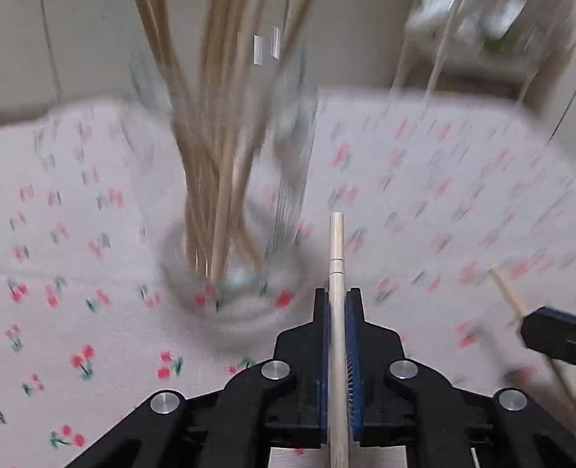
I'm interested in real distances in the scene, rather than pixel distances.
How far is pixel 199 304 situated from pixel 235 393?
4.45 inches

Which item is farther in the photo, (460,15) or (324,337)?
(460,15)

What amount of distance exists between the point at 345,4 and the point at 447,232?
33.49 inches

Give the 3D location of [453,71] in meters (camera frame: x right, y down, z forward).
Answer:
(0.432, -0.430, 0.802)

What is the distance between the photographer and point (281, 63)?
0.128 meters

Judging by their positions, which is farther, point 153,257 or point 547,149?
point 547,149

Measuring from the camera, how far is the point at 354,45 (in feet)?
3.004

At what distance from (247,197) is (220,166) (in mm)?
21

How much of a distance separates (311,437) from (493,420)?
40 mm

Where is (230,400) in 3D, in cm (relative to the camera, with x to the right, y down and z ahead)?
(-1.3, 3.6, 7.2)

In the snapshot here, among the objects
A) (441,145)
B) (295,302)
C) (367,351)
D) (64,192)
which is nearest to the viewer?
(367,351)

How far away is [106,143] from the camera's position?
25.5cm

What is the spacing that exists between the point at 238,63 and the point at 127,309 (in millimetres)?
133

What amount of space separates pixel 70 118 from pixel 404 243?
0.304m

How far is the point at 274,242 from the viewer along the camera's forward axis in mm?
196

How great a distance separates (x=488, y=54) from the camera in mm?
698

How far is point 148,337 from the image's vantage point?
0.544 feet

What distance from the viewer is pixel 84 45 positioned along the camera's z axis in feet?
2.724

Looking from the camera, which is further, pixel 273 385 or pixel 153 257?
pixel 153 257

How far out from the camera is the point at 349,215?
0.230 metres

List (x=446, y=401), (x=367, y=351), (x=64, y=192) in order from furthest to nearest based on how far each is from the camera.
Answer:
(x=64, y=192), (x=367, y=351), (x=446, y=401)

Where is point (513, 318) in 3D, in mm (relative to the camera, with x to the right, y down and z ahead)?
(137, 55, 184)

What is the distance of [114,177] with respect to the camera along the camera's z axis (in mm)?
233
